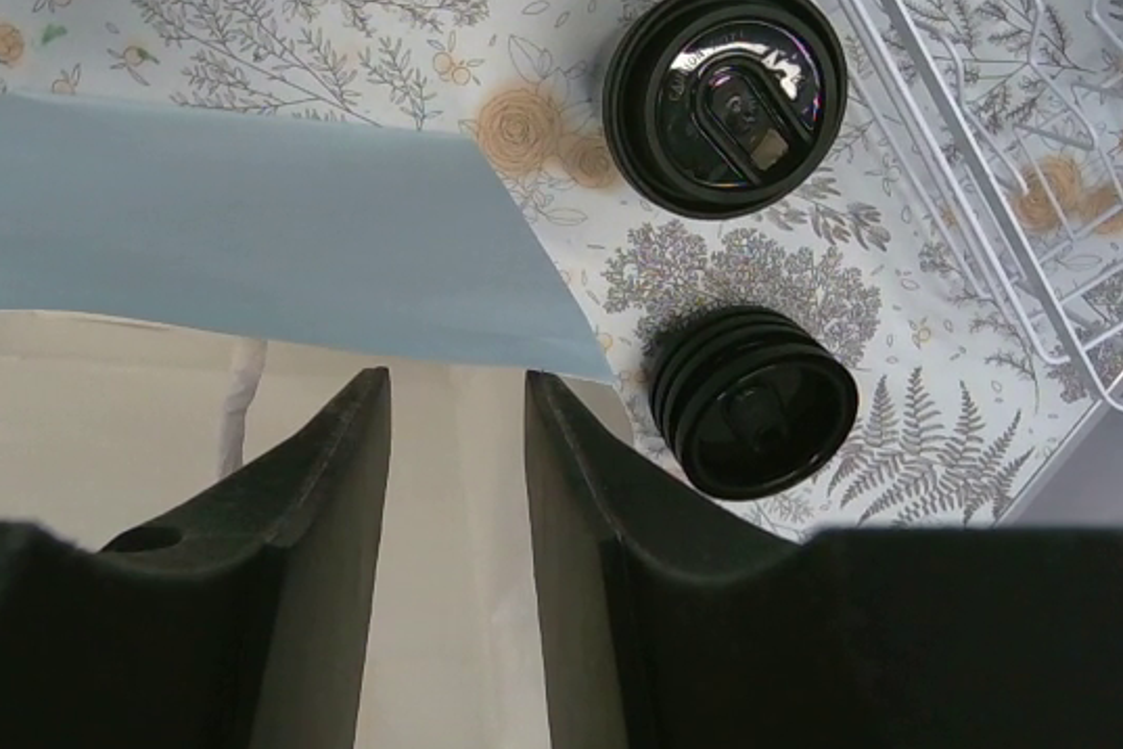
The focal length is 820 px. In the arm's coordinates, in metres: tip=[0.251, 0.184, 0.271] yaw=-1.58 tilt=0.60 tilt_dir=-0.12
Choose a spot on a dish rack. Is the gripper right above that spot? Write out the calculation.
Dish rack: pixel (971, 126)
Where the gripper would land: (449, 342)
Offset right in the image ≈ 0.277 m
Offset up in the image ≈ 0.022 m
Image right, in the arm's axes = (cos(yaw), sin(yaw)) = (cos(-1.58), sin(-1.58)) = (-0.009, -1.000)
Image up, in the arm's axes = (-sin(yaw), cos(yaw)) = (1.000, -0.009)
Move = offset right * image right + offset up * image up = 0.277 * (-0.009, -1.000) + 0.022 * (1.000, -0.009) = (0.020, -0.277) m
Goal = tip + move = (0.251, 0.184) + (0.020, -0.277) = (0.271, -0.093) m
Distance to move = sqrt(0.020^2 + (-0.277)^2) = 0.278 m
Lined up (within 0.02 m)? 0.278 >= 0.02, so no
